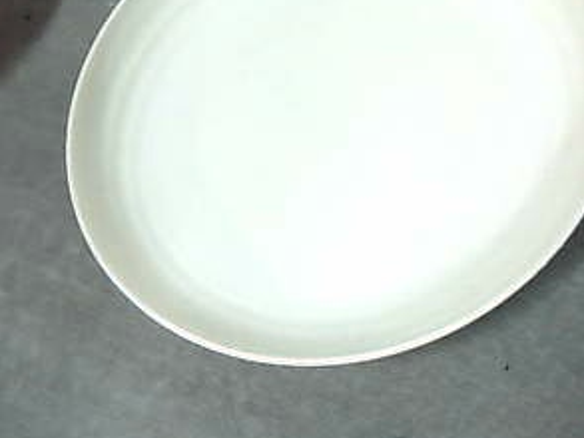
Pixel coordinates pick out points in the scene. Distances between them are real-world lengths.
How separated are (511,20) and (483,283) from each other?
10.7cm

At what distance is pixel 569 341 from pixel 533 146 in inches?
2.76

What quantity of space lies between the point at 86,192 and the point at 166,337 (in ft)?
0.22

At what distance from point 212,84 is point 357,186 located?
3.05 inches

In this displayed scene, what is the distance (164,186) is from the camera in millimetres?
358

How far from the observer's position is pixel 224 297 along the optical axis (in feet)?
1.09

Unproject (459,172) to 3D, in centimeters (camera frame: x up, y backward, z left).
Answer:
(1.7, -33.8, -6.0)

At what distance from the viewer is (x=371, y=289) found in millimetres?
325

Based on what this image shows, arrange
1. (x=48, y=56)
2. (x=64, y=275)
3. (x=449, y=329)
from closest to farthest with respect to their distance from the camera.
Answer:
(x=449, y=329)
(x=64, y=275)
(x=48, y=56)

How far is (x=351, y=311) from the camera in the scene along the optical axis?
1.055ft

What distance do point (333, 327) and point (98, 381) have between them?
94 mm

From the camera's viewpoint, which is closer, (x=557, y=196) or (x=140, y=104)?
(x=557, y=196)

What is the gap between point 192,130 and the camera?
36.7cm

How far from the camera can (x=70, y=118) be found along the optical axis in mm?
358

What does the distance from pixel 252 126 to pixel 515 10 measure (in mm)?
106

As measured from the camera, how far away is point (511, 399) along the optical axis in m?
0.31

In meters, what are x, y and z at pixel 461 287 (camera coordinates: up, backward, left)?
(-0.023, -0.314, -0.057)

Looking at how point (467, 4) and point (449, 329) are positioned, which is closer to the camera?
point (449, 329)

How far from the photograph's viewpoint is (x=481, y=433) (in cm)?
30.6

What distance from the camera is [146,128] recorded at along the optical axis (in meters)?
0.37

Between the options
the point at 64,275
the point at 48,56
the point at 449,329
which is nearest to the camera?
the point at 449,329

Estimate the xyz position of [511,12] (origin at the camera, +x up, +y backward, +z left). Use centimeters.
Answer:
(7.7, -35.4, -8.0)
